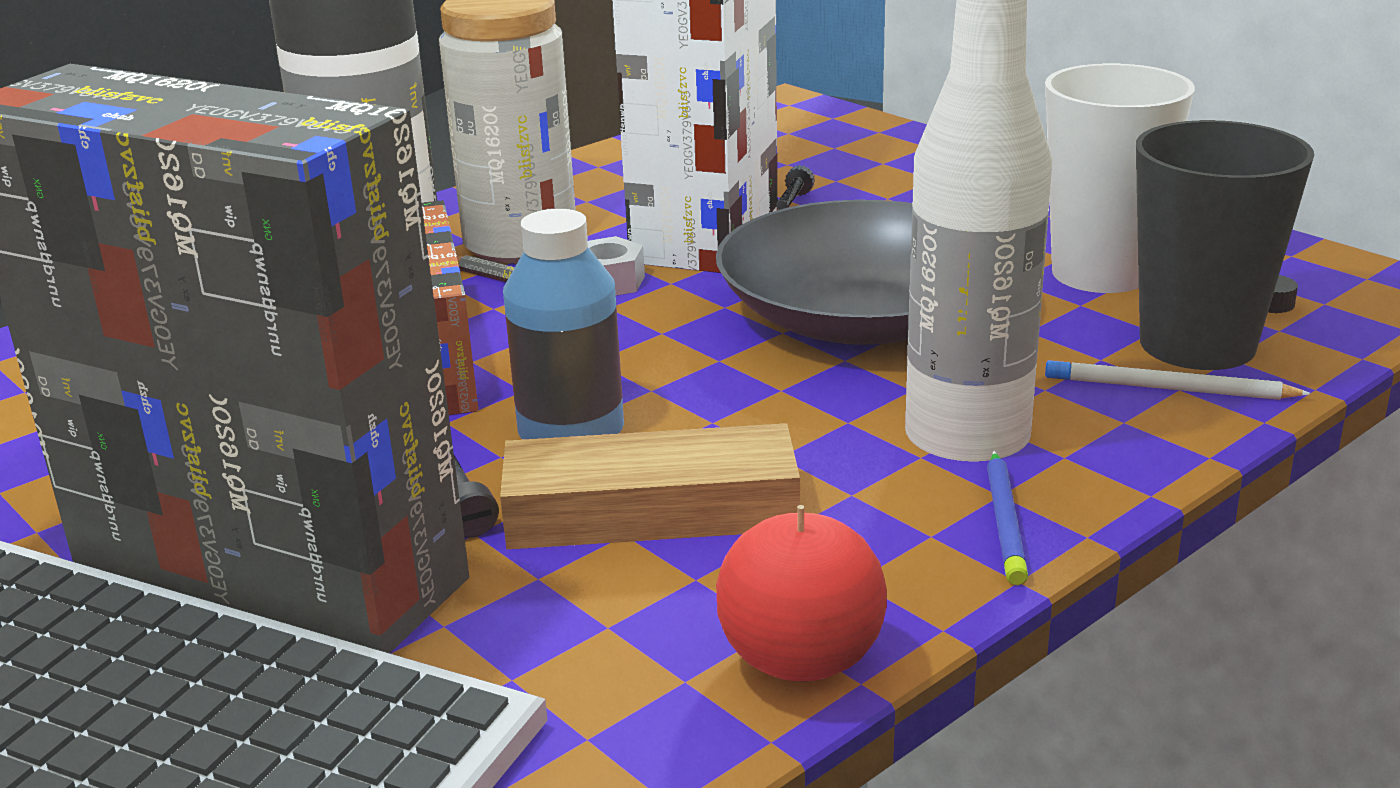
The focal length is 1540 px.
Does pixel (269, 430) appear deeper in the image than pixel (708, 255)? Answer yes or no. No
Tell me the distance from the viewpoint to the pen at (1171, 380). Use meters. Leave out the unit. 0.769
Which has the lower depth value, pixel (308, 593) or the bolt at (796, 185)? pixel (308, 593)
i need the depth for the box at (233, 345)
Use meters. Leave out the unit. 0.561
Report the depth value at the block at (646, 485). Use meters. Leave out the unit. 0.660
I want to know how far pixel (1204, 117) is from the camera. Use meters. Leave out the unit. 1.116
For pixel (1348, 277) and pixel (723, 625), which is farther from the camera? pixel (1348, 277)
Estimate how far pixel (269, 430) lies from the block at (646, 485) in the physical scene. Use meters. Leave out the unit. 0.164
